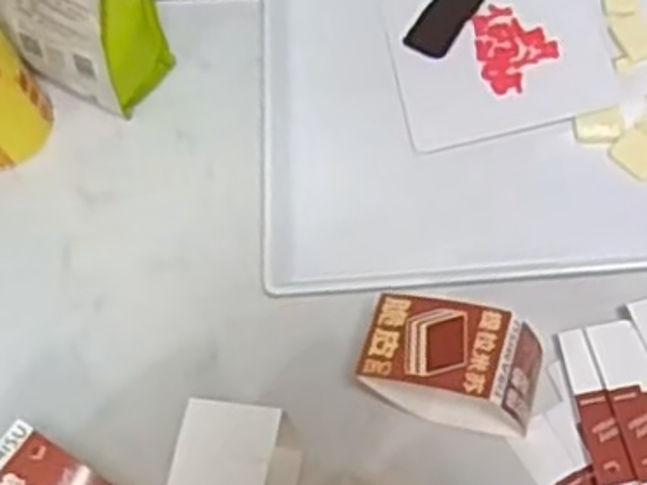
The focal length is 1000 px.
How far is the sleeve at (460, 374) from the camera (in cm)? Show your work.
Endpoints: (362, 342), (539, 381)
True size ~ 12.1 cm
Size in pixels = sqrt((539 - 362)**2 + (381 - 342)**2) = 181 px
Depth = focal length * true size / size in pixels = 1000 * 12.1 / 181 = 66.9 cm
